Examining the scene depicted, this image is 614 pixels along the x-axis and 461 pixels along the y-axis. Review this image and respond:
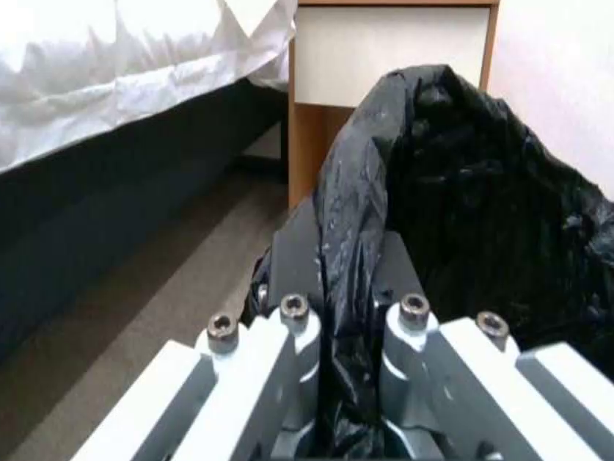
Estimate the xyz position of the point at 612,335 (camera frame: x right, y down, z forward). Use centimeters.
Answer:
(16.5, 4.3, 19.6)

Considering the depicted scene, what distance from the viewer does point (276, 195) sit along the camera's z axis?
45.16 inches

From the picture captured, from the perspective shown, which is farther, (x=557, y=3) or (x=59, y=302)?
(x=557, y=3)

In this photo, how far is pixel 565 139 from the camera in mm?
1007

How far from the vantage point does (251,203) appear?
43.19 inches

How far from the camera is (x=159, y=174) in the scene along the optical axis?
54.1 centimetres

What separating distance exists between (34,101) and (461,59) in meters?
0.666

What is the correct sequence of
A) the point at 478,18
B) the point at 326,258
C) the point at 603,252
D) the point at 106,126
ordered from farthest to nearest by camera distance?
1. the point at 478,18
2. the point at 106,126
3. the point at 603,252
4. the point at 326,258

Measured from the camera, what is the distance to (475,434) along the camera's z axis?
68mm

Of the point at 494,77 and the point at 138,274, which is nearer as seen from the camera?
the point at 138,274

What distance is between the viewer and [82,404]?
0.550 m

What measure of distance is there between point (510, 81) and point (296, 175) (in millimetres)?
649

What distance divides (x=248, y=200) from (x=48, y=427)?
693 mm

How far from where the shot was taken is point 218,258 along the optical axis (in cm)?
86.9

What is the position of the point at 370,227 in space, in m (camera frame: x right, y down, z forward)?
(0.019, -0.001, 0.106)

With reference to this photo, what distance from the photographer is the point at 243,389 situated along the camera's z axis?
68 mm

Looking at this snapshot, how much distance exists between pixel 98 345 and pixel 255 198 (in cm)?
57.8

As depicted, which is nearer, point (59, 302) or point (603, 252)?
point (603, 252)

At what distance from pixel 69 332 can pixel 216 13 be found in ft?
1.713

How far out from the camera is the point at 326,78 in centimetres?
75.8

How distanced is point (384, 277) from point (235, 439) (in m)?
0.055

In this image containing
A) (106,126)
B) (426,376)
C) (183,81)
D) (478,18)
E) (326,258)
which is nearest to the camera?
(426,376)

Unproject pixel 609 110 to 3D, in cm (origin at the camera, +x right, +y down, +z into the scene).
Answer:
(80.5, -24.0, 95.9)
